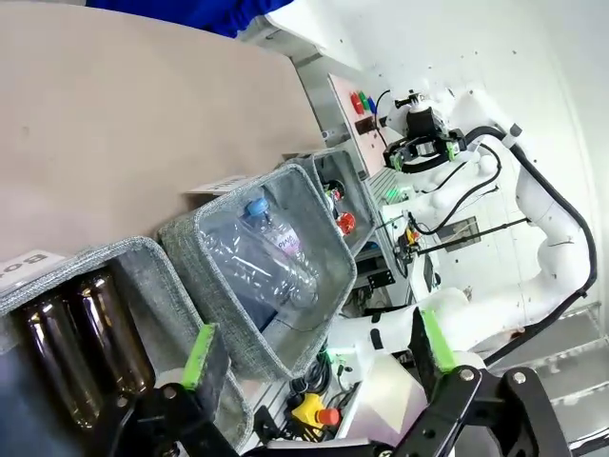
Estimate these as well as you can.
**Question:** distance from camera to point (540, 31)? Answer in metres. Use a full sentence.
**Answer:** Seen from the camera, point (540, 31) lies at a depth of 2.26m.

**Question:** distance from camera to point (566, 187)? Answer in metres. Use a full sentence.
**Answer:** Seen from the camera, point (566, 187) lies at a depth of 2.67m.

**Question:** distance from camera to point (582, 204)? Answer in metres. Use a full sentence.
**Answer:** Seen from the camera, point (582, 204) lies at a depth of 2.64m.

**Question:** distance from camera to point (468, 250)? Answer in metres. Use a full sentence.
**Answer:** Seen from the camera, point (468, 250) lies at a depth of 3.29m.

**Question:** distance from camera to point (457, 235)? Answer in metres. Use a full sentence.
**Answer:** Seen from the camera, point (457, 235) lies at a depth of 2.62m.

